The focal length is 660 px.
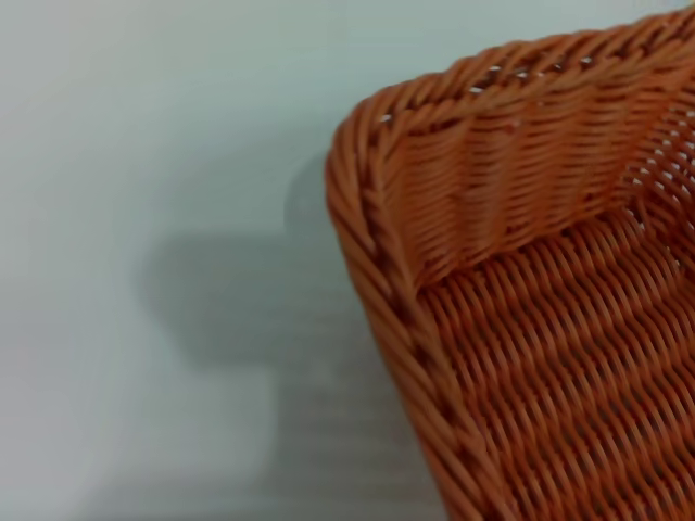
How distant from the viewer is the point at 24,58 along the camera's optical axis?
0.936 feet

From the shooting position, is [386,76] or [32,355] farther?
[386,76]

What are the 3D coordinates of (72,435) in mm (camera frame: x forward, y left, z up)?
(235, 94, -61)

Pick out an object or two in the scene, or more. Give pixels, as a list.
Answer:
- orange basket (520, 271)

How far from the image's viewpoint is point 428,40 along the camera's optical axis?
1.056 ft

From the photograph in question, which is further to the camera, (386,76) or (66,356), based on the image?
(386,76)

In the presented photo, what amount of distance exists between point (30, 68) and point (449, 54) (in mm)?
189

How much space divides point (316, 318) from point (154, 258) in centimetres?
6.8

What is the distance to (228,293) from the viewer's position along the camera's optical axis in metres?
0.258

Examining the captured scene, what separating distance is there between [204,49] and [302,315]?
0.430ft

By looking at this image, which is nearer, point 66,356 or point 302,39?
point 66,356

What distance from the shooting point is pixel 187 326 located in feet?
0.834

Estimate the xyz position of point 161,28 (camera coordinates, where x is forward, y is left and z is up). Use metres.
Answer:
(0.298, 0.080, 0.105)

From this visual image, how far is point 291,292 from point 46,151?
0.381ft

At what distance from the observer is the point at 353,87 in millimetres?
305

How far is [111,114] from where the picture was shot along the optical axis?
28.3 centimetres

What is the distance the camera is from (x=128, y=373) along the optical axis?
245mm

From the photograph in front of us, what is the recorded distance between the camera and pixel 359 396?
0.835ft
